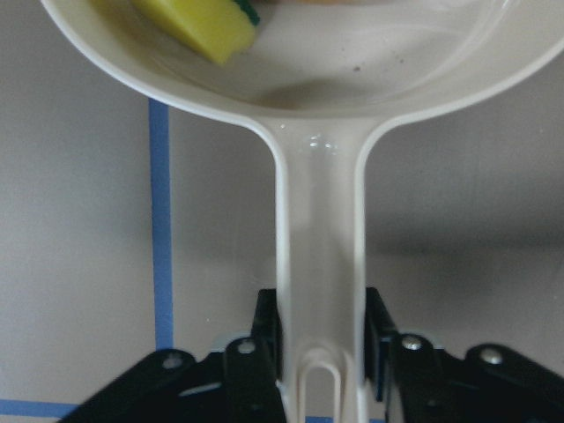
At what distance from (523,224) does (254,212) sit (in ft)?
0.447

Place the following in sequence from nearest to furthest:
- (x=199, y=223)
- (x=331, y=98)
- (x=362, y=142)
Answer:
(x=362, y=142) < (x=331, y=98) < (x=199, y=223)

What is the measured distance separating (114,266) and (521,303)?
0.703ft

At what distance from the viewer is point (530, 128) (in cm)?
20.0

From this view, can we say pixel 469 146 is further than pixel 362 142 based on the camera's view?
Yes

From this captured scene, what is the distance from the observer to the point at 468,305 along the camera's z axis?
216 millimetres

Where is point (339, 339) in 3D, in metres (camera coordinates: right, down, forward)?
(0.017, 0.044, 0.141)

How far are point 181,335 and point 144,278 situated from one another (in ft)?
0.120

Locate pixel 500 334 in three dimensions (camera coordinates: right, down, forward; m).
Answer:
(0.112, 0.066, 0.218)

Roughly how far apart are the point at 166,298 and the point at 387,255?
118 mm

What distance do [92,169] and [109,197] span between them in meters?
0.016

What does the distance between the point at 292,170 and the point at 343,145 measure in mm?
19

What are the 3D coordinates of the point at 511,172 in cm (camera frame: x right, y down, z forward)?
(11.0, -1.9, 20.4)

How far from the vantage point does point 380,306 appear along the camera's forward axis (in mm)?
137

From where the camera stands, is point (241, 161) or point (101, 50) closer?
point (101, 50)

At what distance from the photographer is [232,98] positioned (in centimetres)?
18.6

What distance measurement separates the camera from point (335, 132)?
14.2cm

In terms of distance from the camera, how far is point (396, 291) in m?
0.215

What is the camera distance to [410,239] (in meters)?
0.211

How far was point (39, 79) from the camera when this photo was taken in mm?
202

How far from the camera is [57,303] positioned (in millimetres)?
221

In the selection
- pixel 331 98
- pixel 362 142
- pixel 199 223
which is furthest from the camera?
pixel 199 223

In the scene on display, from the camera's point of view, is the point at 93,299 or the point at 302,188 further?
the point at 93,299
